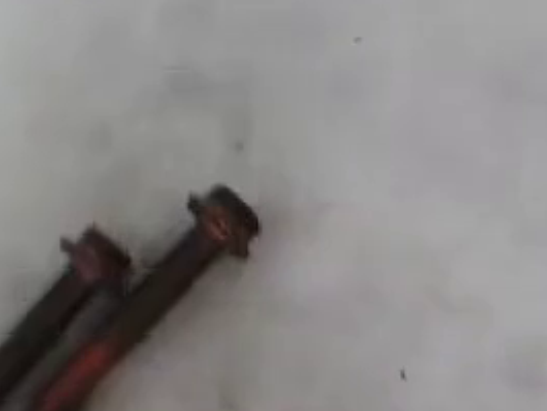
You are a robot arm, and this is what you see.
The camera sees the spot at (209, 281) at a depth of 10.3 inches.
The z-distance from the camera to the worktop seen at (539, 116) is 11.1 inches.
From where the picture was taken, the spot at (269, 118) is about 10.9 inches away.
The camera is separated from the spot at (211, 67) by 11.0 inches.
A straight line from the spot at (269, 118) to the worktop seen at (539, 116) would be 2.7 inches long.
A string stretched from the spot at (316, 228) to the spot at (174, 5) would measure 2.9 inches.
Taking depth into account, the spot at (211, 67) and the spot at (112, 3) are 1.3 inches apart.
